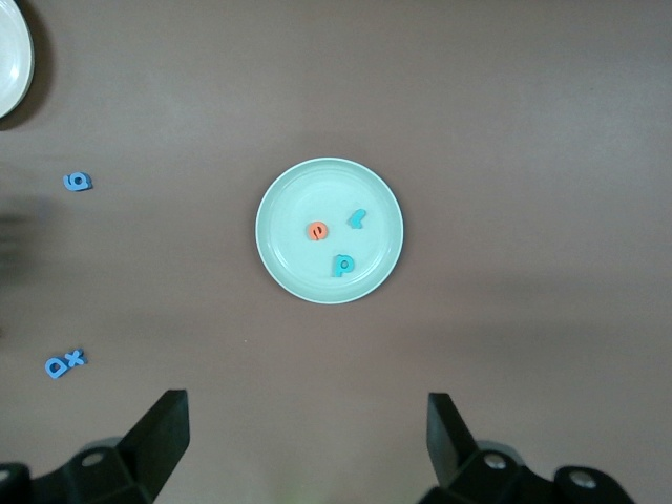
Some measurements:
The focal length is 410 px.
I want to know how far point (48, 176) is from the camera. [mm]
572
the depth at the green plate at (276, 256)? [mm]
568
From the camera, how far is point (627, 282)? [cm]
56.9
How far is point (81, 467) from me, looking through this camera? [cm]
10.1
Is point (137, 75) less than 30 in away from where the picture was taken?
Yep.
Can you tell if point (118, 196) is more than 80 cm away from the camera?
Nope.
